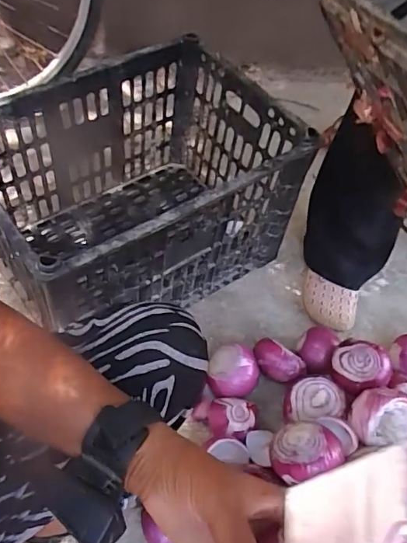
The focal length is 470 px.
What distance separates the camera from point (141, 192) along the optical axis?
996mm

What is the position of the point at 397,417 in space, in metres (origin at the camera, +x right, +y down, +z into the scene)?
(0.270, 0.205, 0.657)

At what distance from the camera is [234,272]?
909mm

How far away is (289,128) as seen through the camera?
0.77 m

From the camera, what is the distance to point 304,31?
4.516ft

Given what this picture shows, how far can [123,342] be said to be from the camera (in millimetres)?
366

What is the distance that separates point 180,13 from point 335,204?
34.12 inches

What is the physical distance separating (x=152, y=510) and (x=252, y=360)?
443 millimetres

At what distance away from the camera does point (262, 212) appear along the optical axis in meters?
0.81

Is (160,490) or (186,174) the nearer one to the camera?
(160,490)

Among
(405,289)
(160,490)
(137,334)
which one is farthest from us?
(405,289)

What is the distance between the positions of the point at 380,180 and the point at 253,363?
35.5 cm

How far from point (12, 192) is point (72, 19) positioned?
34.3cm

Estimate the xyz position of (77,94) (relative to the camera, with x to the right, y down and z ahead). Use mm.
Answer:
(-203, -281, 764)

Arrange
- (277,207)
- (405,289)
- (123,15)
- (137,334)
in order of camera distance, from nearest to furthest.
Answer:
(137,334) < (277,207) < (405,289) < (123,15)

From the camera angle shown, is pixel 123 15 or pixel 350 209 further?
pixel 123 15

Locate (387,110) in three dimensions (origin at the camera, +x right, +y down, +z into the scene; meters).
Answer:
(0.150, -0.130, 0.411)

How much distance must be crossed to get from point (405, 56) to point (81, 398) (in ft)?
0.94

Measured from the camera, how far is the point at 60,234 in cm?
90.2

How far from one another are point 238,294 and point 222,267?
62mm

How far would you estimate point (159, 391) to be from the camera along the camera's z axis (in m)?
0.36

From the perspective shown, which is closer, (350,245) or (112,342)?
(112,342)

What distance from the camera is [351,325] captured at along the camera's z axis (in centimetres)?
86.7
